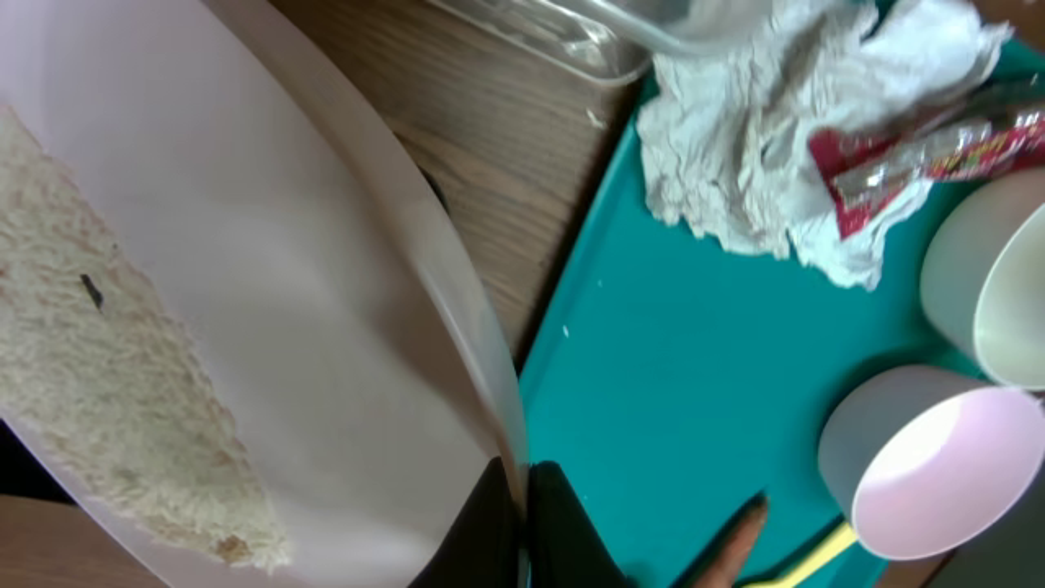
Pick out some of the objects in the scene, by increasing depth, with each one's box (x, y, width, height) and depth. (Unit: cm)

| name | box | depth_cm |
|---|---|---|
| red plastic wrapper | [808, 77, 237, 161] | 21.9 |
| clear plastic container | [431, 0, 219, 87] | 22.5 |
| crumpled white napkin | [638, 0, 373, 289] | 23.0 |
| white paper cup | [921, 168, 124, 222] | 25.4 |
| teal tray | [521, 119, 459, 469] | 29.9 |
| white paper cup | [818, 366, 227, 194] | 34.2 |
| yellow plastic utensil | [745, 521, 112, 67] | 35.7 |

